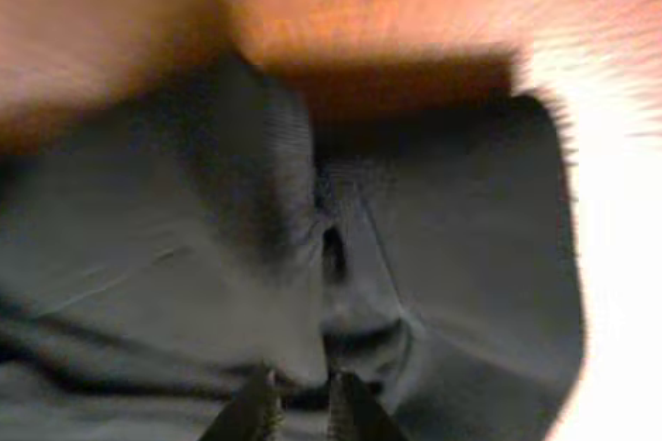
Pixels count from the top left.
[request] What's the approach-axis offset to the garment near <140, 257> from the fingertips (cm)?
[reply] 4.3
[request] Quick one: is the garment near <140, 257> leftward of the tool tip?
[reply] yes
